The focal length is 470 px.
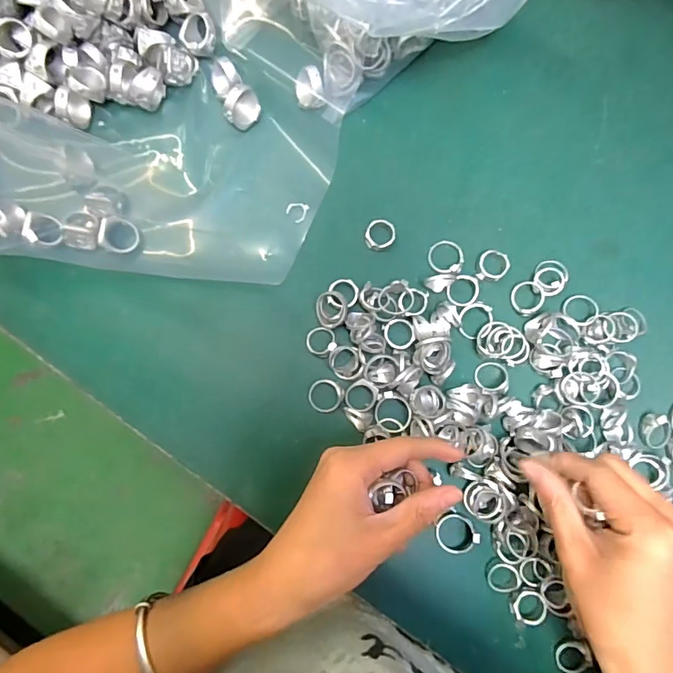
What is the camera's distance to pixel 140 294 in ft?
1.104

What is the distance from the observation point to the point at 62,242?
12.89 inches

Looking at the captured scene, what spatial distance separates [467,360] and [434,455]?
9.0cm

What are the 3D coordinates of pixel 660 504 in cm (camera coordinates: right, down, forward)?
(16.5, 8.6, 24.2)

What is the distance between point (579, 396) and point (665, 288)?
0.109m

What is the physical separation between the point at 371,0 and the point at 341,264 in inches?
6.92

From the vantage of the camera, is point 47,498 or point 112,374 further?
point 47,498

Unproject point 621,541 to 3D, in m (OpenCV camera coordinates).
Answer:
(0.140, 0.101, 0.233)

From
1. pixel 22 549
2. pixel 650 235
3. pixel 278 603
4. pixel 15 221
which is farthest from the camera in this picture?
pixel 22 549

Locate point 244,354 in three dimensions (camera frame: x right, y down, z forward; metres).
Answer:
(-0.066, 0.013, 0.338)

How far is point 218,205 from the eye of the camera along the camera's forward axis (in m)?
0.348

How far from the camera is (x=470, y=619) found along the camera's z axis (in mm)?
321

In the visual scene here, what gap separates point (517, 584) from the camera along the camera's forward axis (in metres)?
0.319

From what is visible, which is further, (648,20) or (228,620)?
(648,20)

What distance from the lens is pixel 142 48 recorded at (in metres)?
0.339

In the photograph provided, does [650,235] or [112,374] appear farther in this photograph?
[650,235]

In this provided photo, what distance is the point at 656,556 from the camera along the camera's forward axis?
22.6 centimetres

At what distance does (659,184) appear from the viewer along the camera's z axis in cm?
37.2

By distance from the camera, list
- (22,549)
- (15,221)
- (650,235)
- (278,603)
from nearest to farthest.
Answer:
1. (278,603)
2. (15,221)
3. (650,235)
4. (22,549)

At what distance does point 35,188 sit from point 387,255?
25.5cm

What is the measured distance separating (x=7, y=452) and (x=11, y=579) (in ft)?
0.858

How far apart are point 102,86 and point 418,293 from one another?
0.266 m

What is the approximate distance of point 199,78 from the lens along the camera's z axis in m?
0.354
